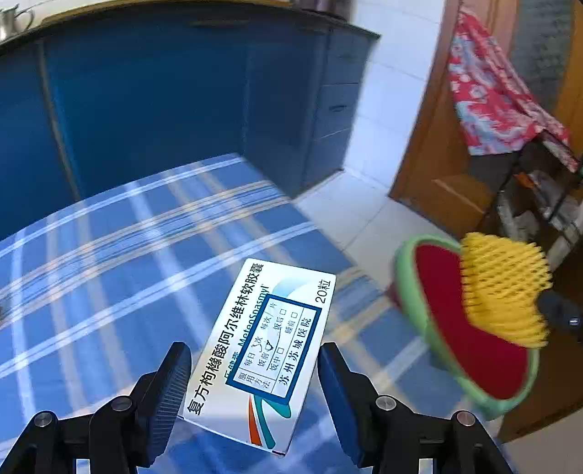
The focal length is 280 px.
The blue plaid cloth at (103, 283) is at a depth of 7.7 inches.
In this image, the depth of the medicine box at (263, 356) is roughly 4.4 inches.
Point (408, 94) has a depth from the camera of 43.2 inches.
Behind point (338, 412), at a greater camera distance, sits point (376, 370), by 4.0 inches.
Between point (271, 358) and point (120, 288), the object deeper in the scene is point (120, 288).
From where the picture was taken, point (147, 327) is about 6.9 inches away.
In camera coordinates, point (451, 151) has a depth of 43.5 inches.
